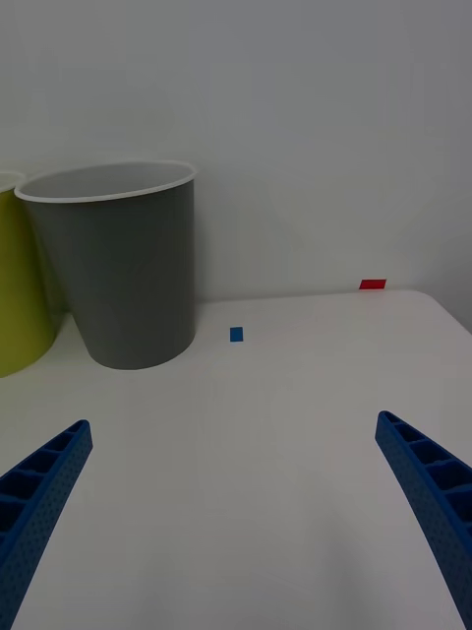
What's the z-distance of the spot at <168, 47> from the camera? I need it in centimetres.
46.8 centimetres
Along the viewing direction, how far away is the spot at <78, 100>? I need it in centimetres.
49.3 centimetres
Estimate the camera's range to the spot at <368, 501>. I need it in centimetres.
33.3 centimetres
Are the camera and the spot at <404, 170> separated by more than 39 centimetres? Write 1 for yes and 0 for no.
1
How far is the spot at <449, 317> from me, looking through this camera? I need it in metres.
0.583 metres
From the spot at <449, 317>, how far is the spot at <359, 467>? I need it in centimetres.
33.6 centimetres
